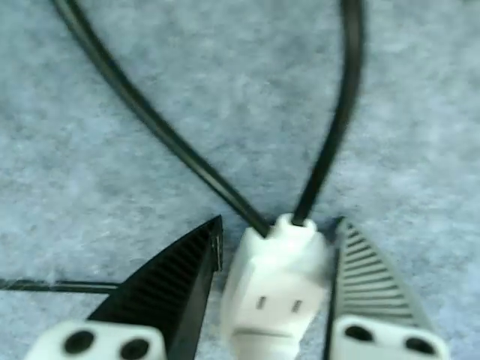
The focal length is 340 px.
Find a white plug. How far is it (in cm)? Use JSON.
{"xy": [275, 289], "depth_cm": 11.8}
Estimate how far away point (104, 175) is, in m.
0.120
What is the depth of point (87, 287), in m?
0.147
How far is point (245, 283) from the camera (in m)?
0.119
